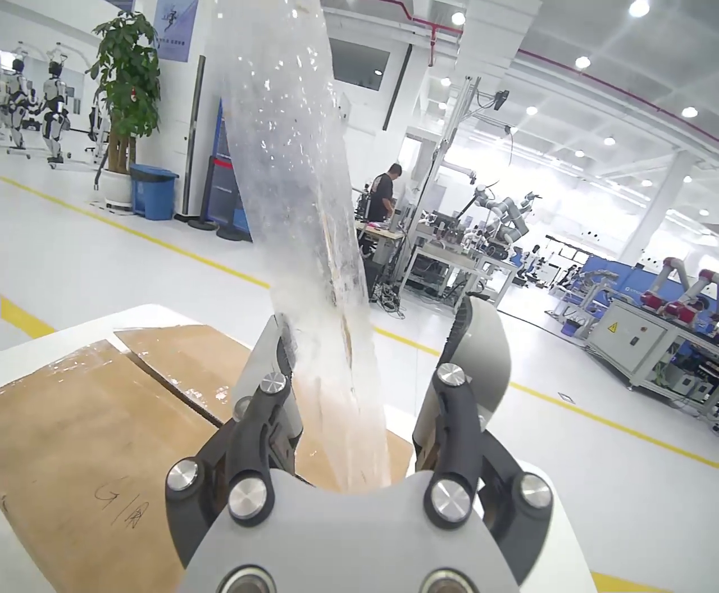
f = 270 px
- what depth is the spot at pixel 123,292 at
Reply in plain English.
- The spot at pixel 123,292 sits 1.66 m from the camera.
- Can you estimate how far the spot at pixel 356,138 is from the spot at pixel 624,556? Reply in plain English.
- Measured in 3D, the distance from the spot at pixel 624,556 to the spot at pixel 356,138 is 6.05 m.
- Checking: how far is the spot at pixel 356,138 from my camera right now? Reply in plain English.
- Seen from the camera, the spot at pixel 356,138 lies at a depth of 5.20 m.
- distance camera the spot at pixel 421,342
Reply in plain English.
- The spot at pixel 421,342 has a depth from the camera of 2.26 m.
